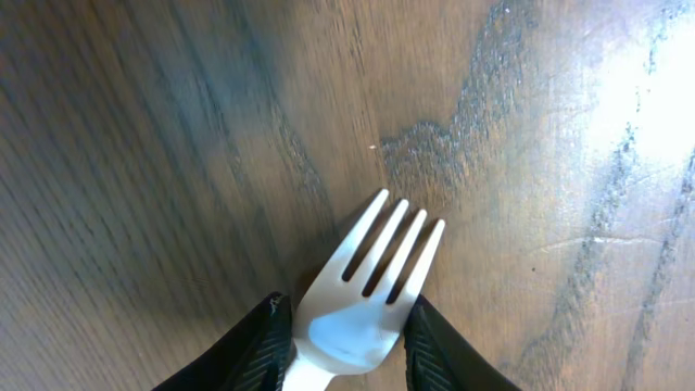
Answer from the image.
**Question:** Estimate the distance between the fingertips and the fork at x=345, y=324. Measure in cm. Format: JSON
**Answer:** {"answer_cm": 0.5}

